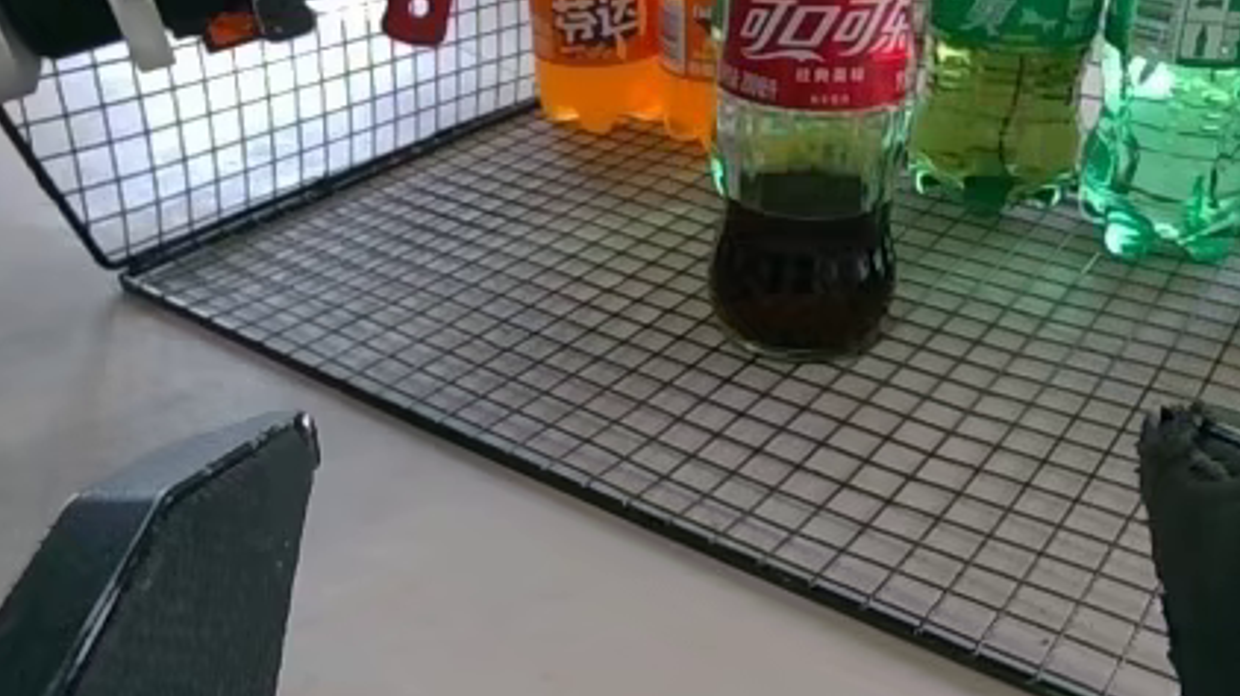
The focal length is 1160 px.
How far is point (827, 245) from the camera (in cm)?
31.6
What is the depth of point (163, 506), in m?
0.075
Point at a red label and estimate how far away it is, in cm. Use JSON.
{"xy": [809, 48], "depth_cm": 30.0}
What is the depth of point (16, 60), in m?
0.287
